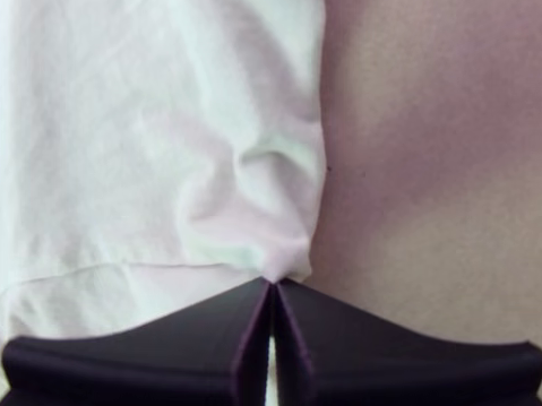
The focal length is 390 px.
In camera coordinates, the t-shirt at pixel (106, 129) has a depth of 125 millimeters.
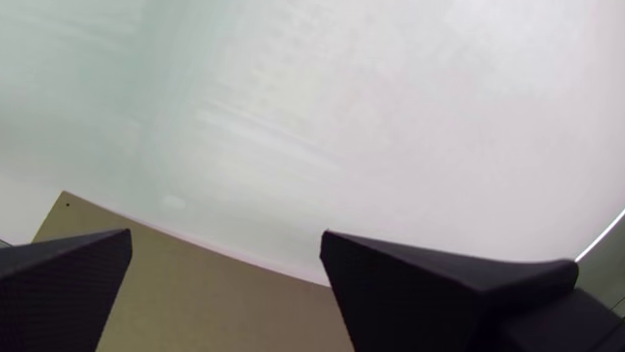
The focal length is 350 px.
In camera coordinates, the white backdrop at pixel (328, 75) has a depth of 441 millimeters.
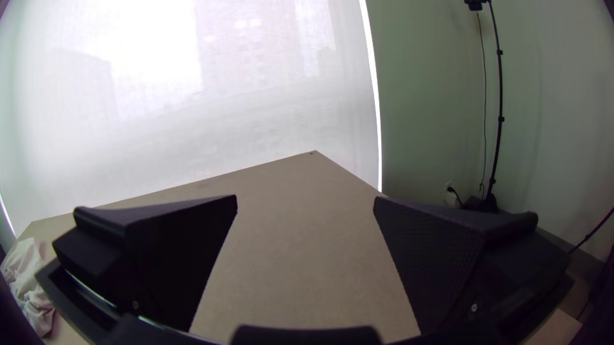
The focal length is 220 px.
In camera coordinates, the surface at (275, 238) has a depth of 286 millimeters.
